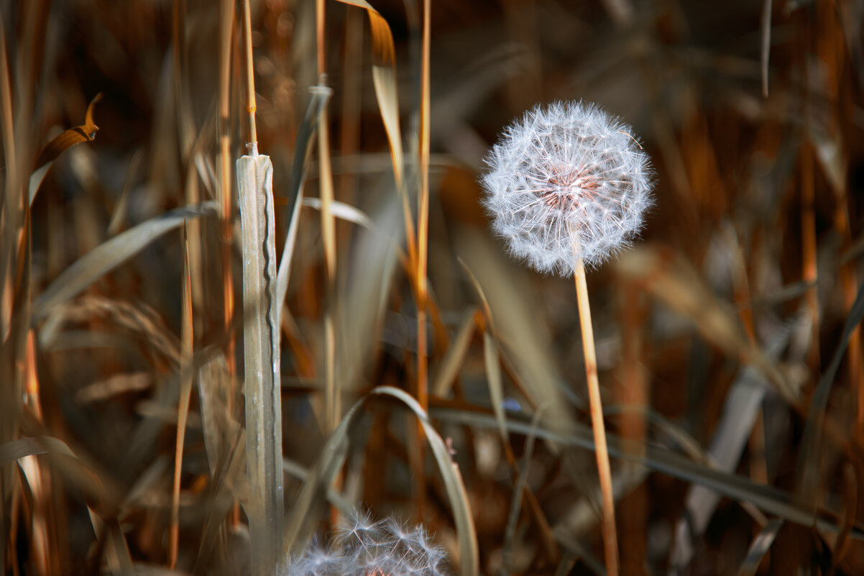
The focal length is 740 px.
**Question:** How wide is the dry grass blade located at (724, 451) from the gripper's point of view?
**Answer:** 0.011 metres

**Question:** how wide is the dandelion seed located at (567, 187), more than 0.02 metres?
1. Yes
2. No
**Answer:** 1.

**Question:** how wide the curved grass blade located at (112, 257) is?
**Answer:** 0.007 metres

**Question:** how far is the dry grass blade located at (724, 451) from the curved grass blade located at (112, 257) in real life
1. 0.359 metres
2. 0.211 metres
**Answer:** 2.

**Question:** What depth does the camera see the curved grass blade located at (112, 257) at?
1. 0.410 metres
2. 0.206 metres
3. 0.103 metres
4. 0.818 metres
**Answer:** 2.

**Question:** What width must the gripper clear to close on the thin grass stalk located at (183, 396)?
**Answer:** 0.003 metres

